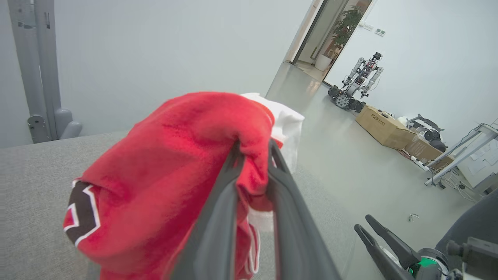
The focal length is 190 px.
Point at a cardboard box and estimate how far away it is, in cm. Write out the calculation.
Position in the image: (390, 132)
Edges: (376, 139), (392, 117)
Span in pixels = sqrt((392 - 376)**2 + (139 - 117)**2) = 27 px
Physical span ~ 29.5 cm
Depth = focal length * physical span / span in pixels = 190 * 29.5 / 27 = 207.6 cm
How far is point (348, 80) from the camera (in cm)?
271.9
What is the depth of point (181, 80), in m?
0.692
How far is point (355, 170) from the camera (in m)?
1.442
